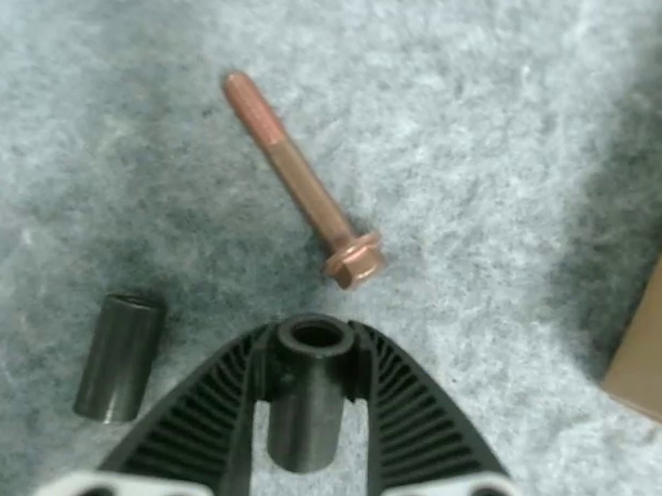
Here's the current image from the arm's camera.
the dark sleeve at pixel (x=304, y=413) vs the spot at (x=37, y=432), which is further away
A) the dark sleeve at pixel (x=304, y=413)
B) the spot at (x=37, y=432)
B)
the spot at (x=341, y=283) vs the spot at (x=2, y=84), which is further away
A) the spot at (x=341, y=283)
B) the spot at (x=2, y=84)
B)
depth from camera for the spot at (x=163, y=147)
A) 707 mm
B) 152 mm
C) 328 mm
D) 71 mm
B)
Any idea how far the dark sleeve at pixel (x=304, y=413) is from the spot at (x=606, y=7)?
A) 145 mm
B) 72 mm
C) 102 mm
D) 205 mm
A)
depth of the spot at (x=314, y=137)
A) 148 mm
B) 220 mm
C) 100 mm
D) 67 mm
A)
